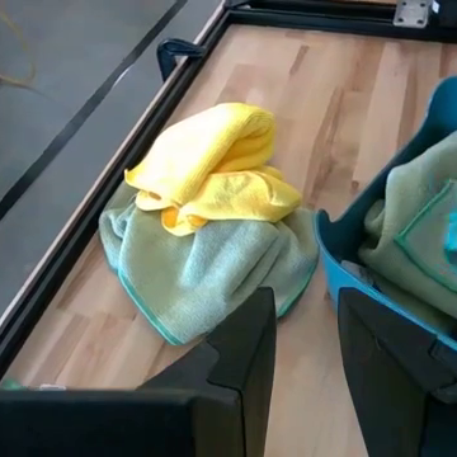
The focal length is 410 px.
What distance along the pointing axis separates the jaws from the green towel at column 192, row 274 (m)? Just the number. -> 0.272
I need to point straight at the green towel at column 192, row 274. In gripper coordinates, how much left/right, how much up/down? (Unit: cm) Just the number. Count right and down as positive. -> (-8.8, 12.2)
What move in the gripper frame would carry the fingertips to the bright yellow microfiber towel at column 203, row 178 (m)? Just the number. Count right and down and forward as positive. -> (-0.073, 0.027, 0.279)
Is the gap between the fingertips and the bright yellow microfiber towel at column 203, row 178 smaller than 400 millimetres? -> Yep.
